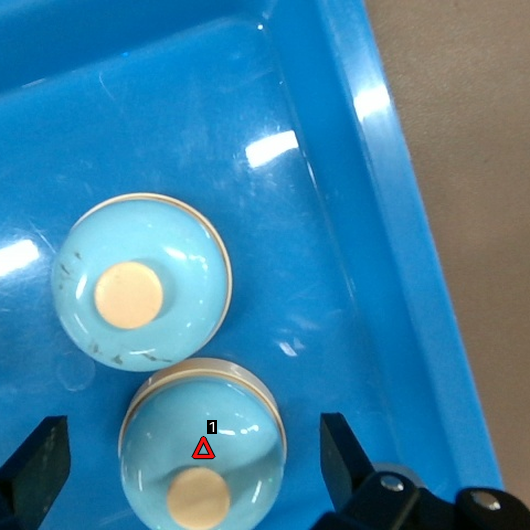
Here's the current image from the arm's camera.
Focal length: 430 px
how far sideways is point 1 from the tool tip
The TCP must translate sideways to align with point 1, by 0.005 m right.
